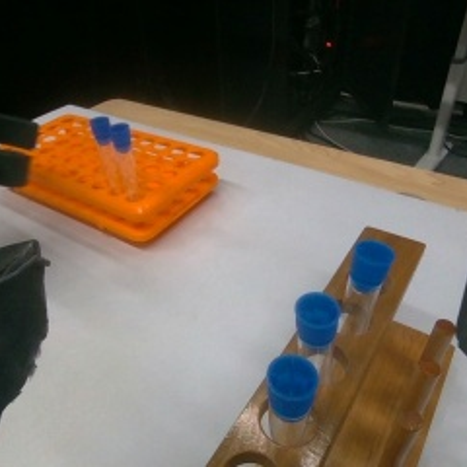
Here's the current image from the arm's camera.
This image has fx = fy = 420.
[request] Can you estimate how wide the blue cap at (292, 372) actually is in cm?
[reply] 1.5cm
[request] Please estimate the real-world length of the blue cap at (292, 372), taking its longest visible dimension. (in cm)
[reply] 2.1cm
